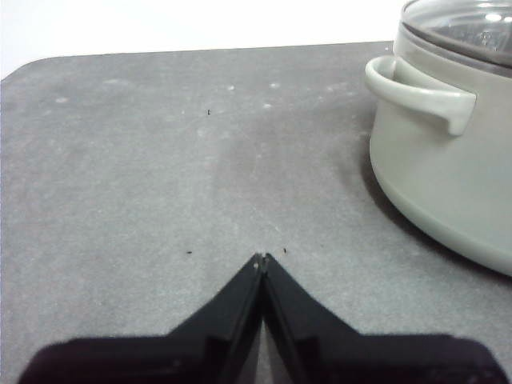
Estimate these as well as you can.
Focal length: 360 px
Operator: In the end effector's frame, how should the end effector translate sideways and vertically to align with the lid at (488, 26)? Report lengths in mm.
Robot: Right 199 millimeters, up 97 millimeters
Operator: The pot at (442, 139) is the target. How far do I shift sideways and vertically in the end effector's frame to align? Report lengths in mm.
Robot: Right 105 millimeters, up 26 millimeters
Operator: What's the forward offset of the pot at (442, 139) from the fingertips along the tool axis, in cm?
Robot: 9.7 centimeters
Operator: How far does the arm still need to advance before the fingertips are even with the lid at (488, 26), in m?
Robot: 0.235 meters
